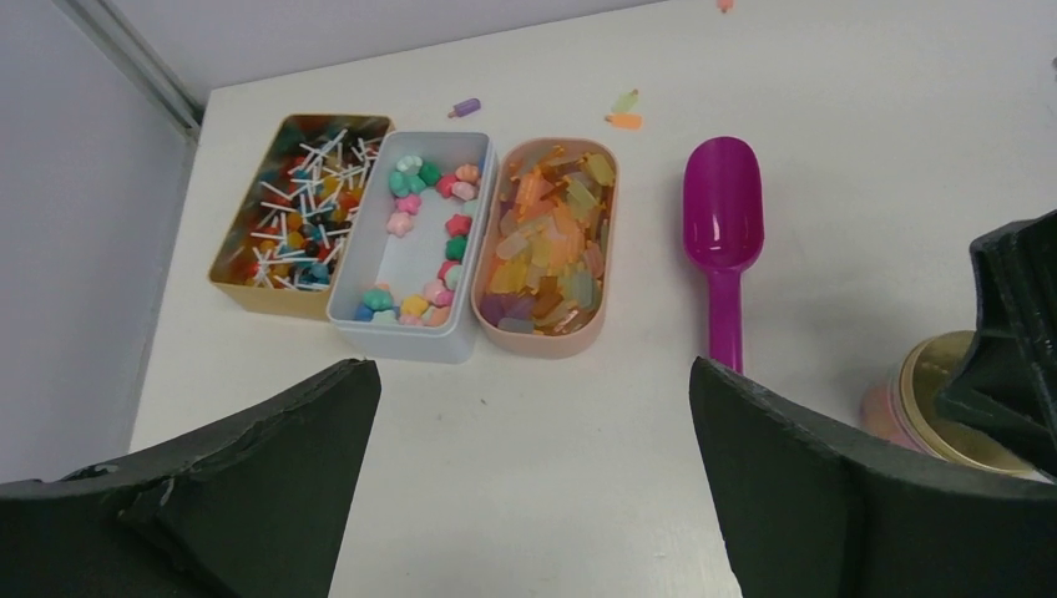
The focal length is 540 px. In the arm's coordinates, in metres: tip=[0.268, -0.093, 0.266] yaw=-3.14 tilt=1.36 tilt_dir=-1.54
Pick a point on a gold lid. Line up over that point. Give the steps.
Gold lid: at (962, 445)
Where the gripper would land: (570, 503)
Error right in the image ~ 0.221 m
Error up in the image ~ 0.018 m
Image right, in the arm's axes = (cos(yaw), sin(yaw)) = (cos(-3.14), sin(-3.14)) = (-1.000, -0.002)
Image up, in the arm's axes = (-sin(yaw), cos(yaw)) = (0.002, -1.000)
Move = error right * image right + error up * image up = 0.221 * (-1.000, -0.002) + 0.018 * (0.002, -1.000) = (-0.221, -0.018) m
Target = tip + move = (0.268, -0.093) + (-0.221, -0.018) = (0.047, -0.111) m
Length of the move = sqrt((-0.221)**2 + (-0.018)**2) = 0.222 m
Lined up before the move (within 0.02 m)? 0.222 >= 0.02, so no
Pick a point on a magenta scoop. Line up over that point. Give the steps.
Magenta scoop: at (721, 180)
Where the gripper would land: (570, 503)
Error right in the image ~ 0.124 m
Error up in the image ~ 0.230 m
Image right, in the arm's axes = (cos(yaw), sin(yaw)) = (cos(-3.14), sin(-3.14)) = (-1.000, -0.002)
Image up, in the arm's axes = (-sin(yaw), cos(yaw)) = (0.002, -1.000)
Move = error right * image right + error up * image up = 0.124 * (-1.000, -0.002) + 0.230 * (0.002, -1.000) = (-0.124, -0.230) m
Target = tip + move = (0.268, -0.093) + (-0.124, -0.230) = (0.144, -0.323) m
Length of the move = sqrt((-0.124)**2 + (-0.230)**2) = 0.261 m
Lined up before the move (within 0.02 m)? 0.261 >= 0.02, so no
